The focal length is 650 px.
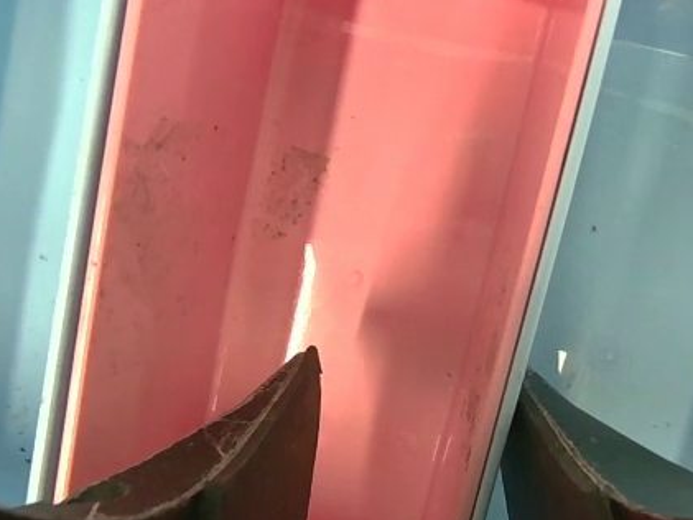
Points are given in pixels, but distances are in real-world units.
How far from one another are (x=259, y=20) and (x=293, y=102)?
24 mm

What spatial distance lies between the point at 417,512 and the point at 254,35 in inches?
5.38

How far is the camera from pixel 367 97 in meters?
0.18

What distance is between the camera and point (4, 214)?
200 mm

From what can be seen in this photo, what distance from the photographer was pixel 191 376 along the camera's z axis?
171 mm

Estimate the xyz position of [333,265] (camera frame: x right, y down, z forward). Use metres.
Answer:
(-0.003, 0.002, 0.184)

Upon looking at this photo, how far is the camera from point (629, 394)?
0.569 ft

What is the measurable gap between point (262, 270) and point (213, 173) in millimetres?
35

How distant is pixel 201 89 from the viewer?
0.484 ft

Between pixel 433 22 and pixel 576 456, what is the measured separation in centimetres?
13.0

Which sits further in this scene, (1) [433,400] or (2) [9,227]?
(2) [9,227]

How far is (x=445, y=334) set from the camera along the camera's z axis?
17.8 centimetres

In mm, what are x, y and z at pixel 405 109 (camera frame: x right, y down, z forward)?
(17, -42, 178)

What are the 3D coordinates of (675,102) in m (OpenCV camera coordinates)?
(0.090, -0.043, 0.168)

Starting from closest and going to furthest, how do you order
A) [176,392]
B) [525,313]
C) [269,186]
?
[525,313] → [176,392] → [269,186]

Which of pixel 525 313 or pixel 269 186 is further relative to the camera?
pixel 269 186

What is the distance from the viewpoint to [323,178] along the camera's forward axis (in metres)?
0.18

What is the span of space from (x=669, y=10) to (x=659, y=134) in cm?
3.7

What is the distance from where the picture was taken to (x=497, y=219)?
17.0 centimetres

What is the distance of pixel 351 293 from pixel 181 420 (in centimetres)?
5.6

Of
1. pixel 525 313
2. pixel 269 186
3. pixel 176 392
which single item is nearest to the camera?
pixel 525 313

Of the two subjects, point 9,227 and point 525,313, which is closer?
point 525,313

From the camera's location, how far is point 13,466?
203 mm
